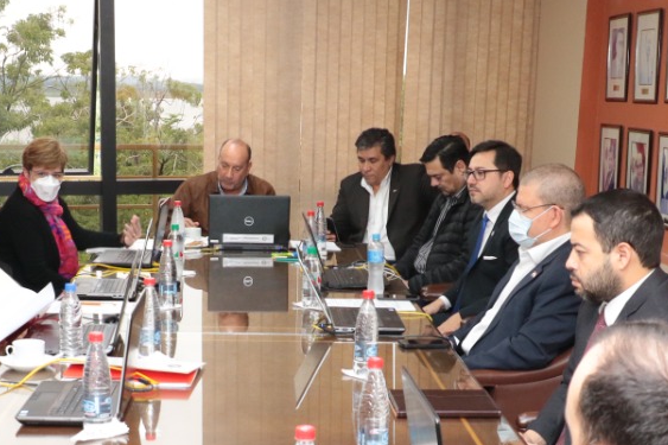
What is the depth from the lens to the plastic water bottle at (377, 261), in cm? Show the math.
Edges: (376, 231), (376, 299)
Real span parallel to the image plane ≈ 33.0 cm
Span in pixels = 299 - 231 = 68 px
Focal length ≈ 1120 px
Distance = focal length · real span / span in pixels = 1120 · 33.0 / 68 = 543.5 cm
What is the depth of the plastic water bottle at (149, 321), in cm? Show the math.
Edges: (148, 276), (148, 355)
Real span parallel to the image plane ≈ 26.8 cm
Span in pixels = 355 - 276 = 79 px
Distance = focal length · real span / span in pixels = 1120 · 26.8 / 79 = 379.9 cm
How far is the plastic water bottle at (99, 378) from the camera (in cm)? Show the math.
Edges: (95, 330), (98, 424)
Real span parallel to the image plane ≈ 24.4 cm
Span in pixels = √((98 - 95)² + (424 - 330)²) = 94 px
Distance = focal length · real span / span in pixels = 1120 · 24.4 / 94 = 290.7 cm
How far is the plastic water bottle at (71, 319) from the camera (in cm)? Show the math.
Edges: (66, 283), (73, 357)
Real span parallel to the image plane ≈ 24.7 cm
Span in pixels = √((73 - 66)² + (357 - 283)²) = 74 px
Distance = focal length · real span / span in pixels = 1120 · 24.7 / 74 = 373.8 cm
